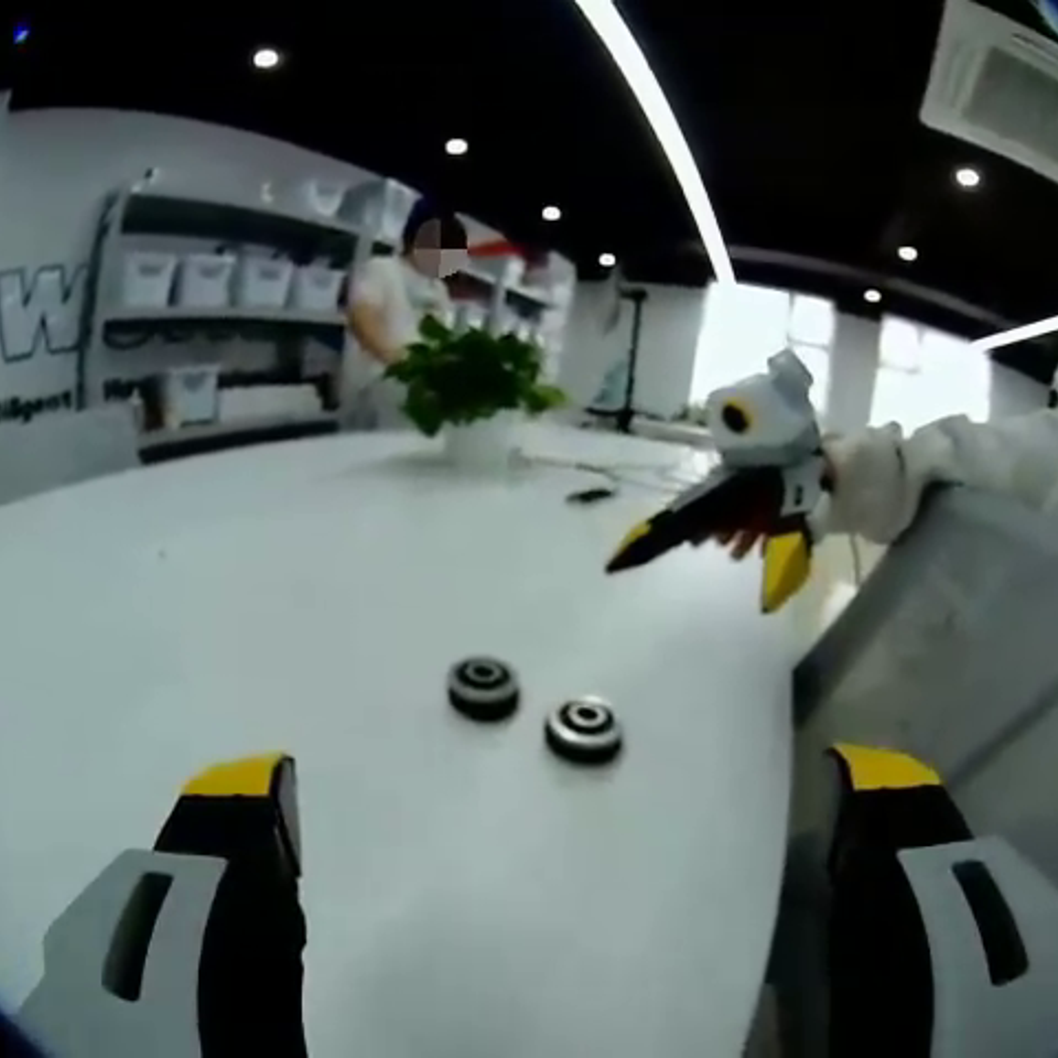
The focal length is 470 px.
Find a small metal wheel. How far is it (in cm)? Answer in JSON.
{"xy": [486, 688], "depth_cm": 25.8}
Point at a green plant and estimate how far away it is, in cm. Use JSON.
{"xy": [466, 375], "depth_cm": 82.1}
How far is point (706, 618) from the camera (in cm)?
41.0
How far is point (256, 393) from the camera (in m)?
2.05
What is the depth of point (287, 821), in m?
0.07
